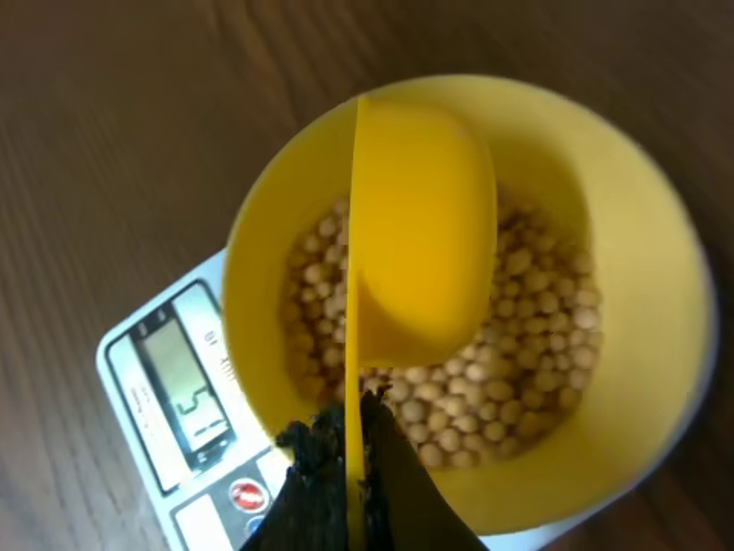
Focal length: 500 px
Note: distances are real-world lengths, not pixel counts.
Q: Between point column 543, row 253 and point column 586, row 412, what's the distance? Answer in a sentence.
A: Between point column 543, row 253 and point column 586, row 412, the distance is 4.9 centimetres.
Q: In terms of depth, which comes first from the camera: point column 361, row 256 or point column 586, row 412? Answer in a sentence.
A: In the comparison between point column 361, row 256 and point column 586, row 412, the closer to the camera is point column 361, row 256.
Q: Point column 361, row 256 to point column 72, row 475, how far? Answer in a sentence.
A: Between point column 361, row 256 and point column 72, row 475, the distance is 19.3 centimetres.
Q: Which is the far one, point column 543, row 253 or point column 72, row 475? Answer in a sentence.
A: Ranking point column 543, row 253 and point column 72, row 475 by depth, the farther comes out as point column 72, row 475.
